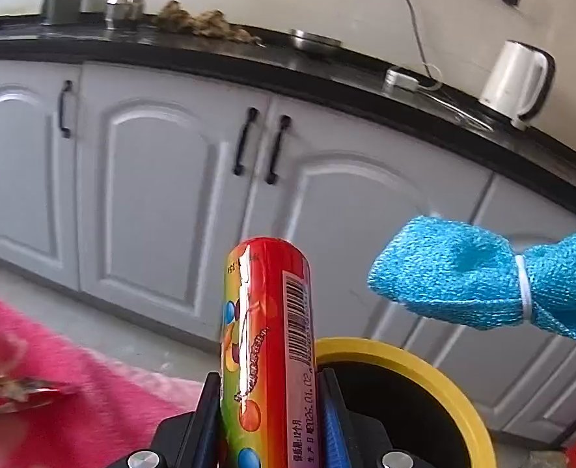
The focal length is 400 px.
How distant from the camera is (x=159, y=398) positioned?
265 millimetres

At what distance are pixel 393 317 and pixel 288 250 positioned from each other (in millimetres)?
724

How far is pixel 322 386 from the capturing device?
4.10 inches

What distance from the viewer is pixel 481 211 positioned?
2.149 ft

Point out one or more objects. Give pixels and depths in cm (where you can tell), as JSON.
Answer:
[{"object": "yellow-rimmed bin", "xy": [461, 399], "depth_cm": 40.2}, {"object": "red candy tube", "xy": [269, 386], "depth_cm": 9.3}, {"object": "white band", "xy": [524, 282]}]

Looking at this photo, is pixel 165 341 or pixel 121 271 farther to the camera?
pixel 165 341

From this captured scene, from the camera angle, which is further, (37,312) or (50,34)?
(37,312)

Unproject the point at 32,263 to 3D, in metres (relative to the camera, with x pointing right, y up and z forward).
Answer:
(-0.711, -0.062, 0.958)

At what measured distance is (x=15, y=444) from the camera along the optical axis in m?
0.19

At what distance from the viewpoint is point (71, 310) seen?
1.01 m

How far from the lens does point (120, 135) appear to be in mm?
735

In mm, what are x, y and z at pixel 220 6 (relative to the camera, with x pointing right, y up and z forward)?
(-195, 716, 1091)

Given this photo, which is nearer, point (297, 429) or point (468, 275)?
point (297, 429)

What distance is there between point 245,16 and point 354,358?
1064mm

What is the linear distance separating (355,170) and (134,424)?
1.796ft

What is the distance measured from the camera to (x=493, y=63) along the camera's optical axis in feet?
3.30

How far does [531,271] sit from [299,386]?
13.9 cm

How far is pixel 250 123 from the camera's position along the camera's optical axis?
67.3 cm
